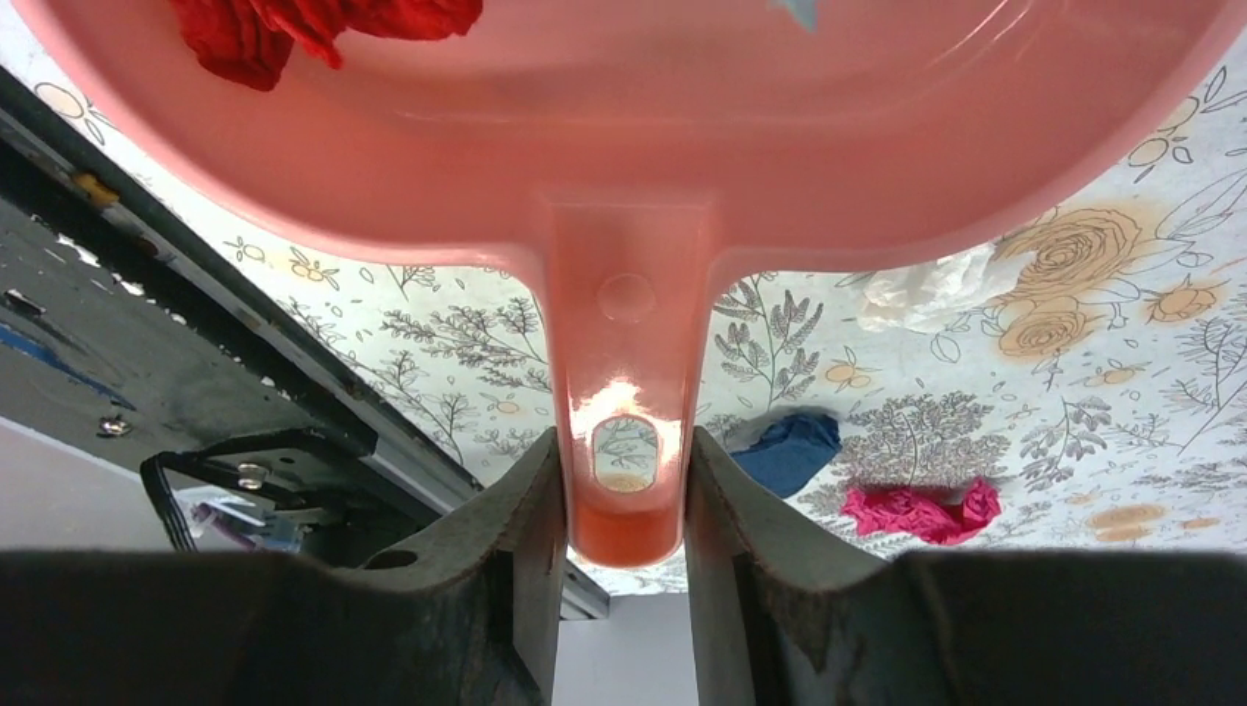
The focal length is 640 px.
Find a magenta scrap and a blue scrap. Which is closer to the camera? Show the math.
Magenta scrap: pixel (921, 511), depth ≈ 32.9 cm
Blue scrap: pixel (788, 449), depth ≈ 25.5 cm
Comparison: 25.5 < 32.9
Answer: blue scrap
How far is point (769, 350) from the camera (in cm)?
22.3
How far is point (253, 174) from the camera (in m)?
0.087
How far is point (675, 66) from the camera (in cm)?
11.0
